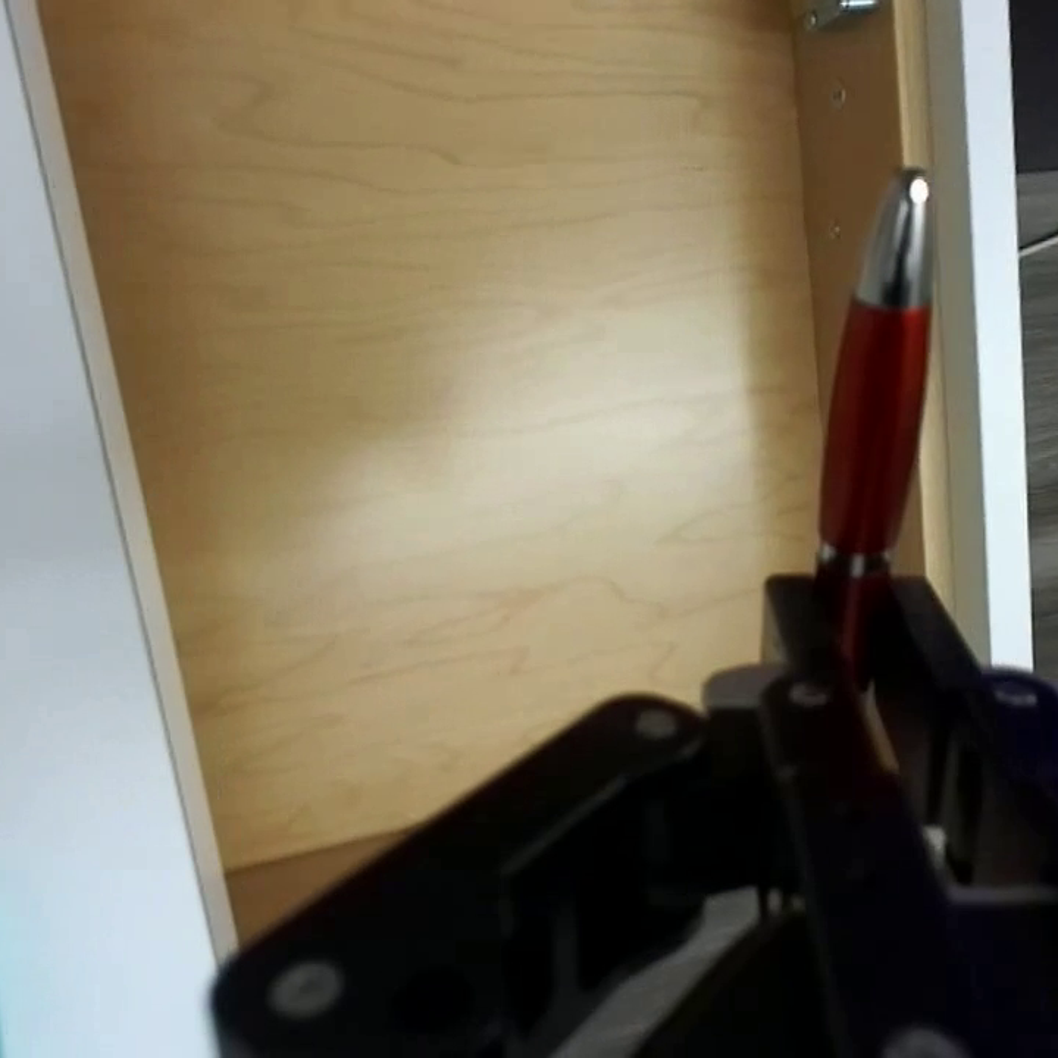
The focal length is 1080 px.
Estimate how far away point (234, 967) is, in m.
0.086
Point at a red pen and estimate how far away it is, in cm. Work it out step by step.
Location: (872, 435)
Edge pixels: (827, 417), (919, 430)
Span in the image = √((919 − 827)² + (430 − 417)²) = 93 px
Real span ≈ 1.3 cm
Depth = focal length × real span / span in the image = 1080 × 1.3 / 93 = 15.1 cm
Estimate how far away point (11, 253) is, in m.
0.246
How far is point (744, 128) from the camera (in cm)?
45.5
